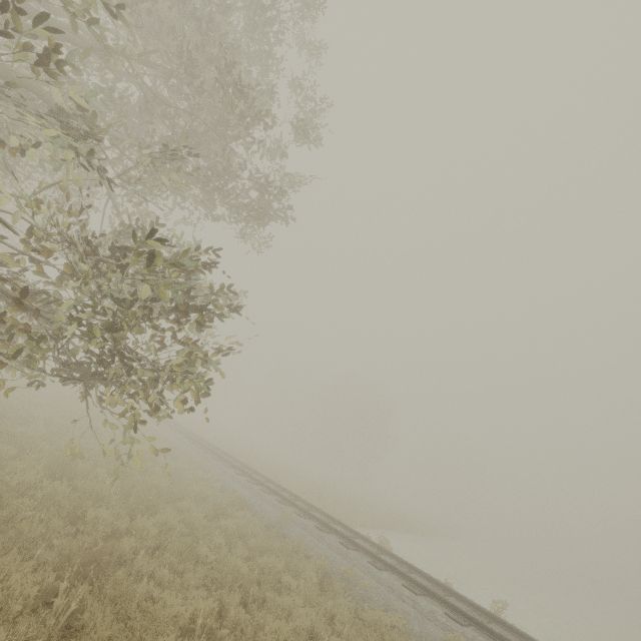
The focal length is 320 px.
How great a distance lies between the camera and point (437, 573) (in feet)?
55.1

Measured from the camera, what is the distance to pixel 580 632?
17.9 metres

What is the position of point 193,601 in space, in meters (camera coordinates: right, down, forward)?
(-2.00, 4.43, 5.05)

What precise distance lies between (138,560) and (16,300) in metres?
4.84

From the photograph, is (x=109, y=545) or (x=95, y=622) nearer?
(x=95, y=622)

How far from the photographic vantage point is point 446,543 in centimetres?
2920

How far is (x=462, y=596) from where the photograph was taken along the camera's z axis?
9.49m

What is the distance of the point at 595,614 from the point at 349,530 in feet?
100

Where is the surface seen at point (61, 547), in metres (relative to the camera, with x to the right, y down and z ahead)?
(-4.29, 3.75, 5.30)

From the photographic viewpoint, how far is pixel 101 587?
471 centimetres

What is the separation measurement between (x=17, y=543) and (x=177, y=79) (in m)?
10.4

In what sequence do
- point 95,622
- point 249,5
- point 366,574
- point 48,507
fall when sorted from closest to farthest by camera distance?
point 95,622 → point 48,507 → point 249,5 → point 366,574

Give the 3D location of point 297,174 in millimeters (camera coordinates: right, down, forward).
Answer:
(-730, -4721, 10383)

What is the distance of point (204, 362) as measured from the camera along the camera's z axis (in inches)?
216

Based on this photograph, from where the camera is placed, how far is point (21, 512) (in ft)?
19.0

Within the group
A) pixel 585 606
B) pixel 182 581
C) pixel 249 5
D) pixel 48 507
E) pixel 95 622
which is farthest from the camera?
pixel 585 606

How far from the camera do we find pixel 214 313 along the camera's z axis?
645 cm

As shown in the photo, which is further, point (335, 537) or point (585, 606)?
point (585, 606)

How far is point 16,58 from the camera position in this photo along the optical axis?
346 centimetres
